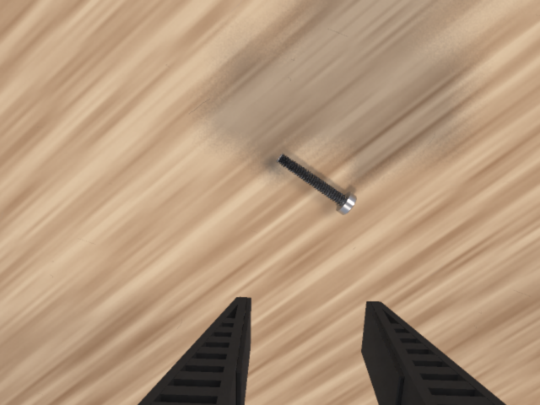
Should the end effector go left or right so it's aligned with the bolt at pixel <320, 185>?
It's right for the bolt at pixel <320, 185>.
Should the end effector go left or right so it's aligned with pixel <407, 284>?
It's right for pixel <407, 284>.
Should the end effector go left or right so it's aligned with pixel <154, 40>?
It's left for pixel <154, 40>.
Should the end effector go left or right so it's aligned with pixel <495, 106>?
It's right for pixel <495, 106>.
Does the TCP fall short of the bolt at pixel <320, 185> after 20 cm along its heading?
Nope
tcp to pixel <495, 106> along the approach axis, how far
Roughly 3.6 in.
